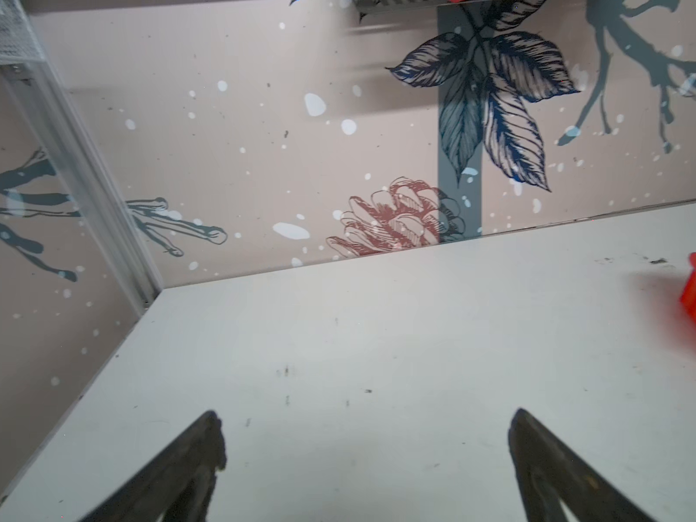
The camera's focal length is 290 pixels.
Prompt: Does the surface at x=351, y=416 lie farther from the camera than the surface at x=557, y=54? Answer yes or no.
Response: No

Prompt: Does the surface at x=20, y=274 lie farther from the camera than the surface at x=213, y=233? Answer yes or no.
Response: No

Prompt: How far is the surface at x=112, y=119 away from the surface at x=422, y=281 in cm?
Response: About 51.2 centimeters

Prompt: Can you tell how far the surface at x=112, y=119 is from the camera in cm?
Response: About 44.2 centimeters

Prompt: Find the depth of the surface at x=422, y=281. Report lengths in cm.
Response: About 44.5 centimeters

Prompt: is the surface at x=291, y=98 closer than 99 centimeters to the camera
Answer yes or no.
Response: Yes

